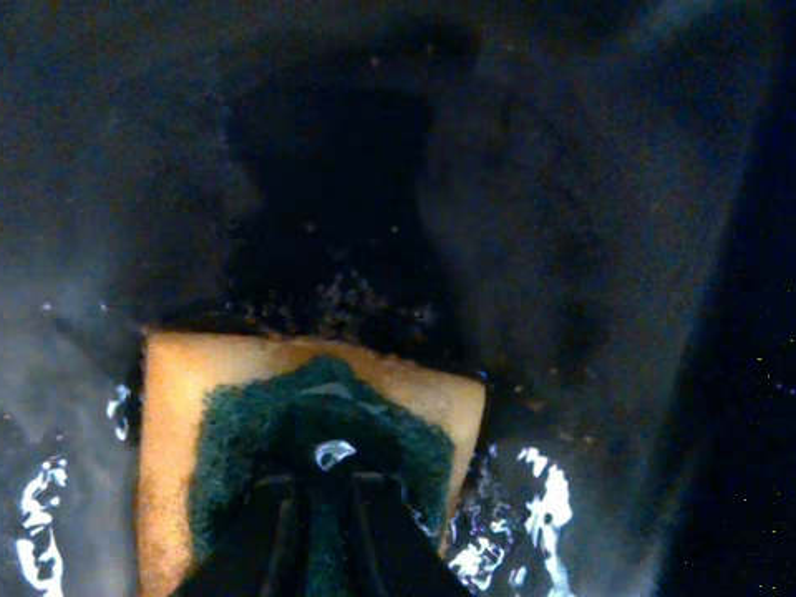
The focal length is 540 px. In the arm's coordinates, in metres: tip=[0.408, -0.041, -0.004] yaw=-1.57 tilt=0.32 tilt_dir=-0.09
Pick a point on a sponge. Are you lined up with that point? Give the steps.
Sponge: at (181, 448)
Going straight down, the gripper lands at: (321, 490)
Offset right in the image ≈ -0.022 m
Offset up in the image ≈ 0.011 m
Image right, in the arm's axes = (cos(yaw), sin(yaw)) = (cos(-1.57), sin(-1.57)) = (0.001, -1.000)
Image up, in the arm's axes = (-sin(yaw), cos(yaw)) = (1.000, 0.001)
Move = offset right × image right + offset up × image up = -0.022 × (0.001, -1.000) + 0.011 × (1.000, 0.001) = (0.011, 0.022) m
Goal = tip + move = (0.408, -0.041) + (0.011, 0.022) = (0.419, -0.019) m
Distance to move = √(0.011² + 0.022²) = 0.025 m
Lined up (within 0.02 m)? 0.025 ≥ 0.02, so no
